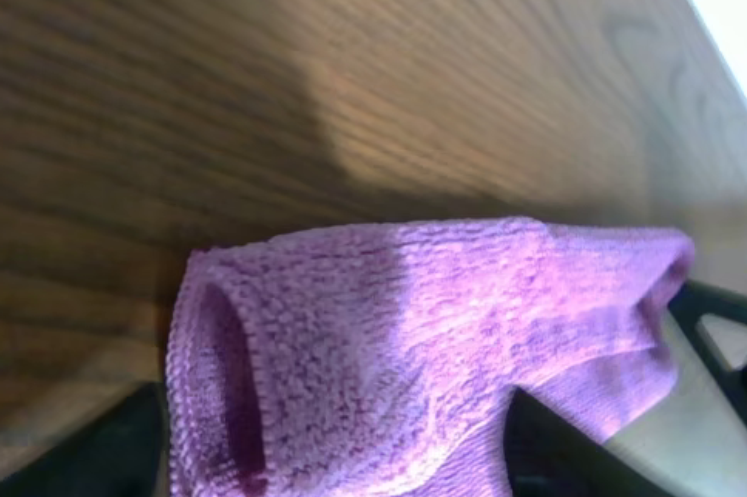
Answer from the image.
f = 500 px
Give me the side offset to the purple cloth at (363, 332), measured from the fingertips. Answer in millimeters.
Roughly 9 mm right for the purple cloth at (363, 332).
camera to the purple cloth at (363, 332) distance pls
Answer in millimeters.
About 116 mm.
